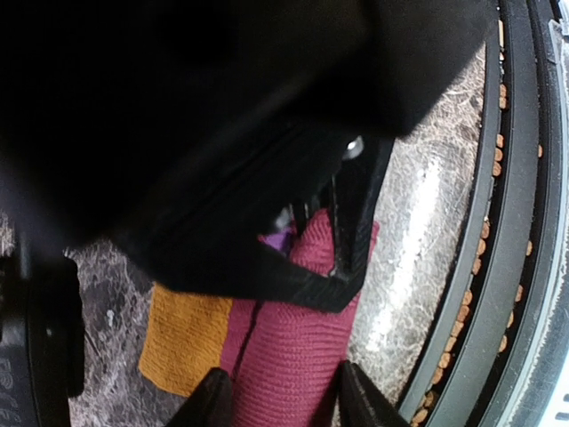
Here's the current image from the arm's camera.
[request] Compute the depth of the spot at pixel (428,244) in camera coordinates.
[reply] 121 millimetres.
[request] Let me know the depth of the spot at pixel (452,159).
[reply] 127 millimetres.
[request] which of the spot at pixel (262,321) and the spot at pixel (485,123) does the camera see from farther away
[reply] The spot at pixel (485,123).
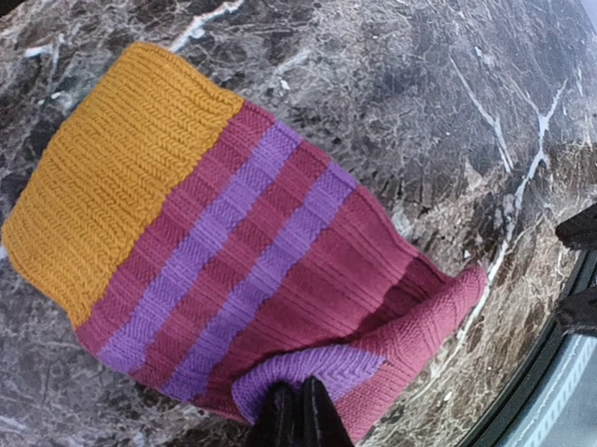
[request] Compute the depth of the spot at pixel (170,30) in camera coordinates.
[reply] 89 millimetres.
[request] Let me know the depth of the spot at pixel (539,107).
[reply] 165 millimetres.
[request] which of the spot at pixel (189,260) and the spot at pixel (449,367) does the camera see from farther away
[reply] The spot at pixel (449,367).
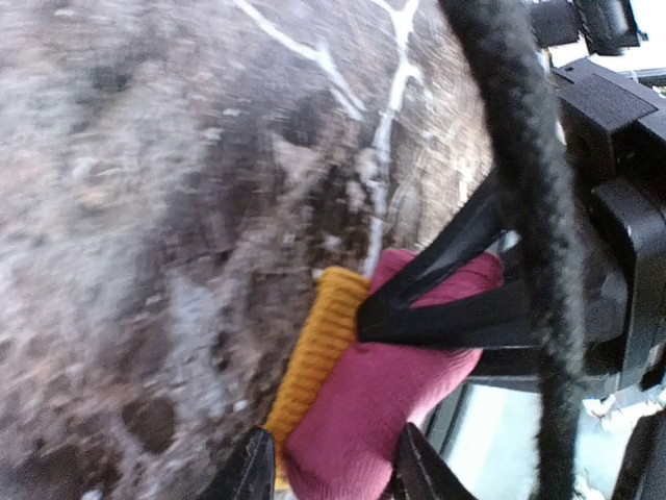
[request] Compute the depth of the spot at pixel (332,28) in camera coordinates.
[reply] 116 millimetres.
[request] Let me know the depth of the spot at pixel (389,308).
[reply] 108 millimetres.
[request] which of the spot at pixel (381,250) and the spot at pixel (485,280) does the camera see from farther away
[reply] The spot at pixel (381,250).
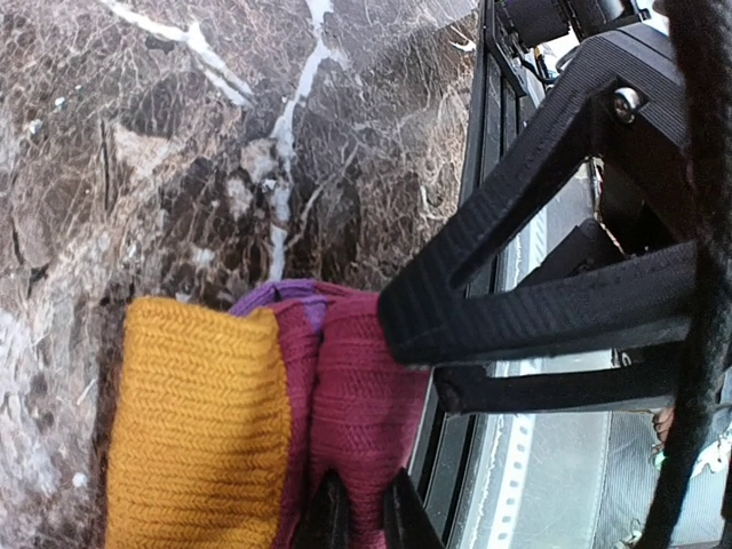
[request] Compute the depth of the spot at pixel (304,86) in camera coordinates.
[reply] 122 millimetres.
[request] Let me know the depth of the spot at pixel (233,368).
[reply] 76 millimetres.
[request] which of the spot at pixel (356,145) and the spot at pixel (249,442) does the camera see from farther away
[reply] The spot at pixel (356,145).
